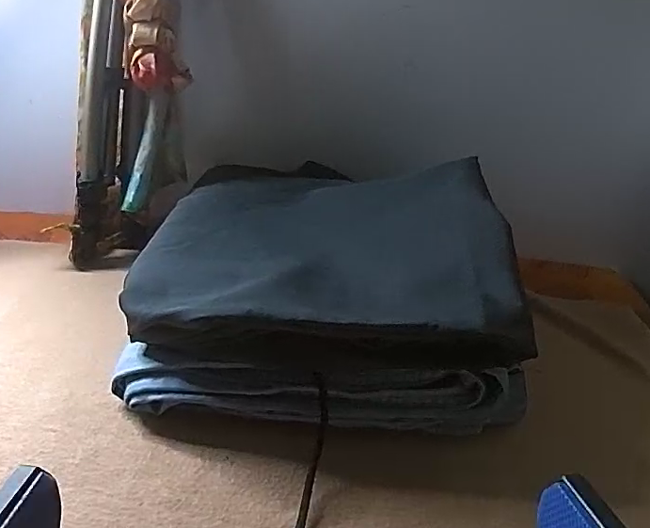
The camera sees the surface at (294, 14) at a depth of 48 cm.
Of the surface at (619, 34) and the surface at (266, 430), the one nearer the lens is the surface at (266, 430).
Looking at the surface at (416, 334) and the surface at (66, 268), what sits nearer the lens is the surface at (416, 334).
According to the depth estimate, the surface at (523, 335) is 30 cm from the camera.
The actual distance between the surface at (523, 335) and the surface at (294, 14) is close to 34 cm.
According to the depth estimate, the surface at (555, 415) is 37 cm from the camera.
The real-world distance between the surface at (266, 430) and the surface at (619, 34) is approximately 48 cm.
